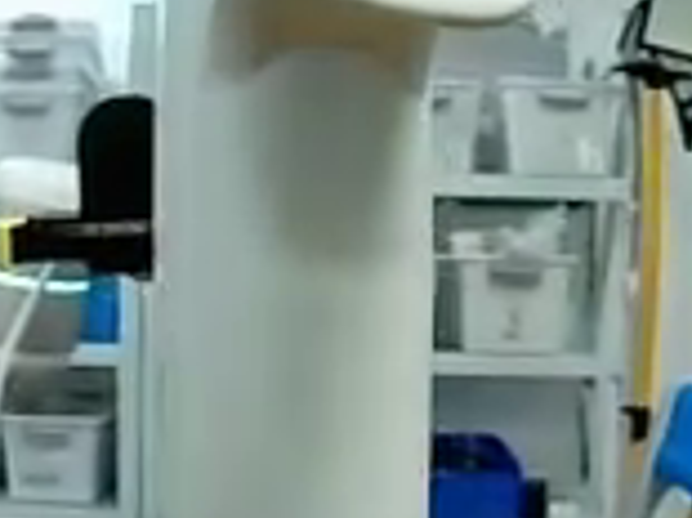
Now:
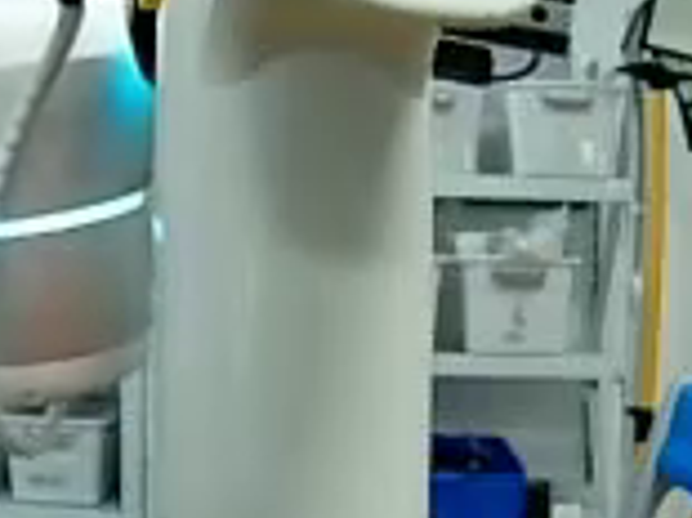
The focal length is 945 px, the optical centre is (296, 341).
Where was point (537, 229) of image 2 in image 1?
[534, 228]
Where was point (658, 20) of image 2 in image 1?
[655, 18]
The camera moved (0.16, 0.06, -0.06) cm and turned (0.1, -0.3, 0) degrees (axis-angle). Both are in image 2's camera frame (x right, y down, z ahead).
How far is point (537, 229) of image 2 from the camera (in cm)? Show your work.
Match in image 1: (534, 228)
Lens distortion: too large to triangulate
Depth by eye ≈ 203.4 cm
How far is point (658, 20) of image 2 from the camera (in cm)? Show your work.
Match in image 1: (655, 18)
Lens distortion: too large to triangulate
Depth by eye ≈ 186.2 cm
